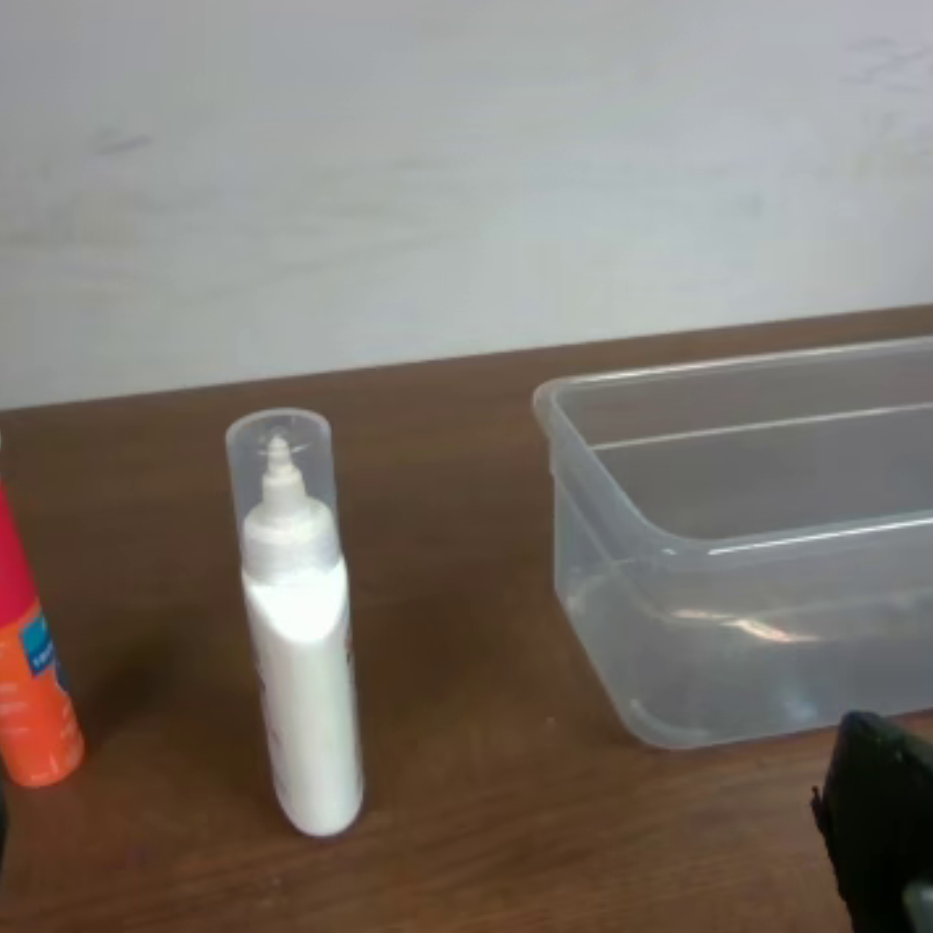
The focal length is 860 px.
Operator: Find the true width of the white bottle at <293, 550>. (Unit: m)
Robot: Probably around 0.028 m.
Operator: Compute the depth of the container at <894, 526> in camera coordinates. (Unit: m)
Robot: That's 0.266 m.
